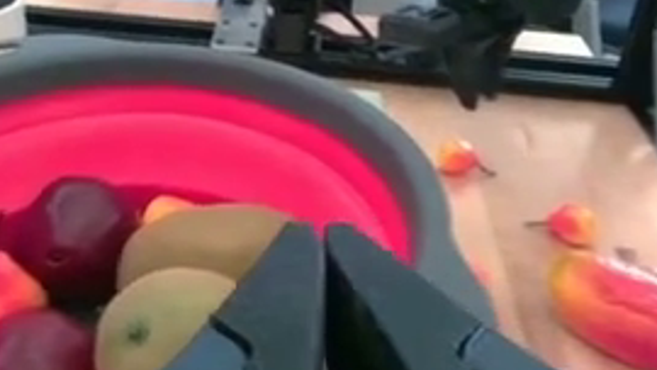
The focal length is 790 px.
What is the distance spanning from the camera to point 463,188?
2.271ft

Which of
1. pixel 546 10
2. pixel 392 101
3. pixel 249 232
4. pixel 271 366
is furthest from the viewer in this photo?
pixel 392 101

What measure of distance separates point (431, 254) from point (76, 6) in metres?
0.782

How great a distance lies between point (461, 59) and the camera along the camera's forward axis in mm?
629

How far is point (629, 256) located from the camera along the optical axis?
64.0 centimetres

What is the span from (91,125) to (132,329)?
0.135m

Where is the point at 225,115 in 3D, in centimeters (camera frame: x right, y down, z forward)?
(-4.4, -2.9, 32.9)

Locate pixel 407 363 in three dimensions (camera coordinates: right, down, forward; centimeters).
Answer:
(0.6, 1.5, 7.0)

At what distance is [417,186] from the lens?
262 millimetres

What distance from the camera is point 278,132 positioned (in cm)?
32.2

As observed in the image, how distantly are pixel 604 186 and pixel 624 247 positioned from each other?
85mm

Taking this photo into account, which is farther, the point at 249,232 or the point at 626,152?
the point at 626,152

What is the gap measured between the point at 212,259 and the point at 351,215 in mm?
59

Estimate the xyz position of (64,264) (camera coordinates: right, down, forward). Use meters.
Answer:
(-0.096, 0.029, 0.280)

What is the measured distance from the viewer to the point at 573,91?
0.855 metres

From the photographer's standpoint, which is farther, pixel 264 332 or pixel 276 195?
pixel 276 195

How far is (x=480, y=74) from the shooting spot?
635 millimetres

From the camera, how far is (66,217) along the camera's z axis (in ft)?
0.930

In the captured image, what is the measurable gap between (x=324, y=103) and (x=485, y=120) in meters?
0.515

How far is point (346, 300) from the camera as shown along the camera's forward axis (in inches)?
3.49

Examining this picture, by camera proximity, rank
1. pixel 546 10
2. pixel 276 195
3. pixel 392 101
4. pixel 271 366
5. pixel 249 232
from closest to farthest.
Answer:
pixel 271 366
pixel 249 232
pixel 276 195
pixel 546 10
pixel 392 101

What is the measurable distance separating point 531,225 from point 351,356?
1.944 ft

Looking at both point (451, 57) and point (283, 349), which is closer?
point (283, 349)
